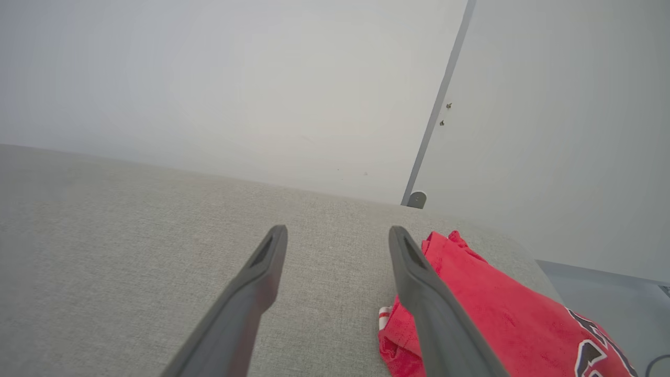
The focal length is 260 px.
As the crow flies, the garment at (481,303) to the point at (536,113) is 55.7 cm.
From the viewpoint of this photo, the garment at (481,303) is 22.2 cm away.
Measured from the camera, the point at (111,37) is 47.7 cm away.
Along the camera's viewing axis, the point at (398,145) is 54.8 cm out.
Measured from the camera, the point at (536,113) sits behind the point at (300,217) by 22.7 cm.
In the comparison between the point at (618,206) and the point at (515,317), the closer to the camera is the point at (515,317).
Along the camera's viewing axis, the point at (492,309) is 21.8 cm out.
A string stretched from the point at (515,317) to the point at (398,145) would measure 39.0 cm.
